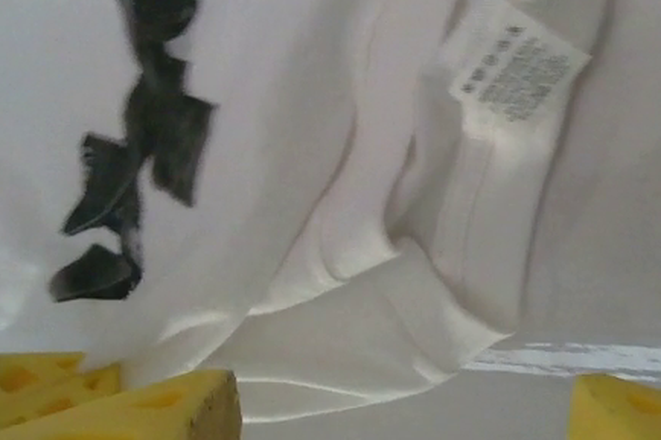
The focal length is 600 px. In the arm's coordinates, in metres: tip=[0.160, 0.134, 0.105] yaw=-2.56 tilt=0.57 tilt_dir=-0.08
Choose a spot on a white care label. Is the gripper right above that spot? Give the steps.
White care label: at (515, 72)
Going straight down, the gripper lands at: (545, 265)
Offset right in the picture ≈ -0.010 m
Offset up in the picture ≈ 0.056 m
Picture right, in the arm's axes = (cos(yaw), sin(yaw)) = (cos(-2.56), sin(-2.56)) = (-0.836, -0.549)
Picture up, in the arm's axes = (-sin(yaw), cos(yaw)) = (0.549, -0.836)
Move = offset right × picture right + offset up × picture up = -0.010 × (-0.836, -0.549) + 0.056 × (0.549, -0.836) = (0.039, -0.041) m
New position = tip + move = (0.160, 0.134) + (0.039, -0.041) = (0.199, 0.093) m
Length of the move = √(0.039² + (-0.041)²) = 0.057 m
Lined up (within 0.02 m)? 0.057 ≥ 0.02, so no
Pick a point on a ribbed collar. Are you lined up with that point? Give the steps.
Ribbed collar: at (439, 309)
Going straight down, the gripper lands at: (545, 265)
Offset right in the picture ≈ -0.034 m
Offset up in the picture ≈ -0.019 m
Picture right, in the arm's axes = (cos(yaw), sin(yaw)) = (cos(-2.56), sin(-2.56)) = (-0.836, -0.549)
Picture up, in the arm's axes = (-sin(yaw), cos(yaw)) = (0.549, -0.836)
Move = offset right × picture right + offset up × picture up = -0.034 × (-0.836, -0.549) + (-0.019) × (0.549, -0.836) = (0.018, 0.035) m
New position = tip + move = (0.160, 0.134) + (0.018, 0.035) = (0.178, 0.169) m
Length of the move = √(0.018² + 0.035²) = 0.039 m
Lined up (within 0.02 m)? 0.039 ≥ 0.02, so no
